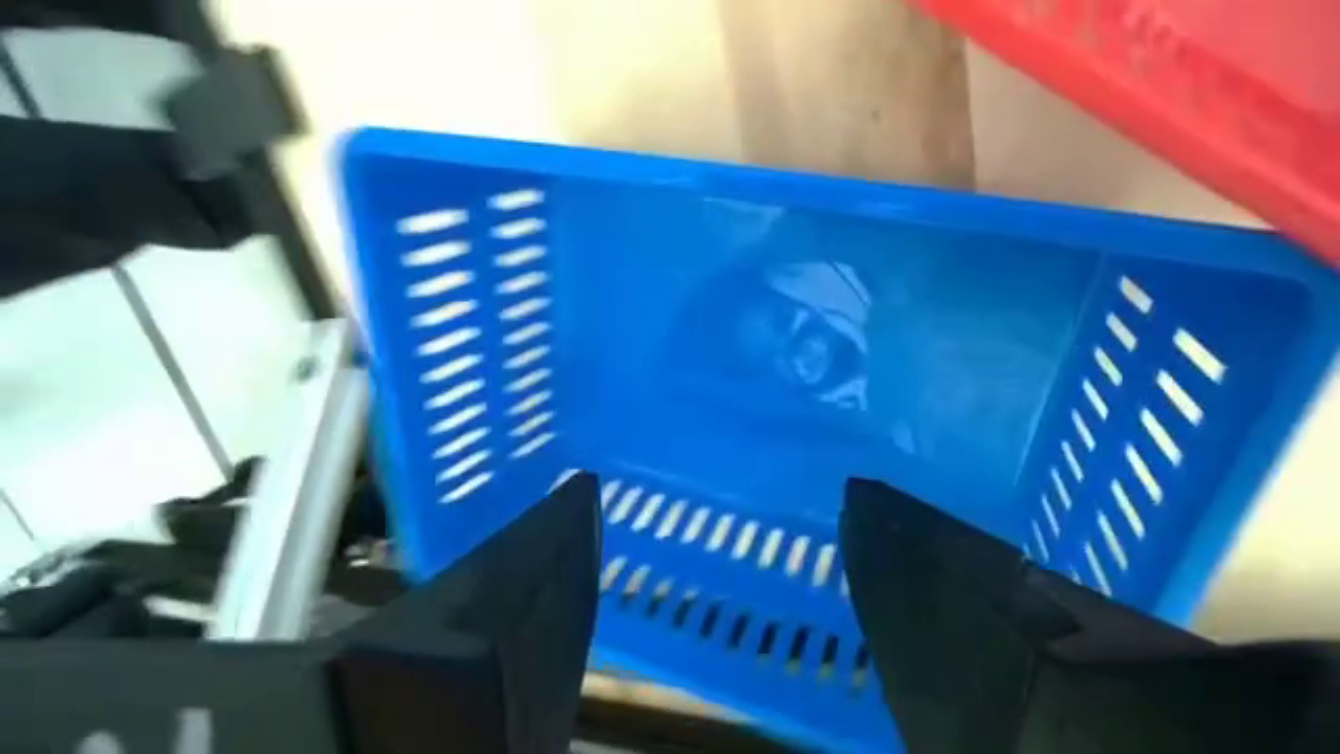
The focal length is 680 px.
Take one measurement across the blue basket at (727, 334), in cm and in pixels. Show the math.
Physical span ≈ 15.3 cm
Edge pixels: (379, 410), (1242, 512)
Span in the image = √((1242 - 379)² + (512 - 410)²) = 869 px
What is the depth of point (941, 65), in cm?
12.9
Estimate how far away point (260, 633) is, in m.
0.200
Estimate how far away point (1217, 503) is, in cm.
9.5
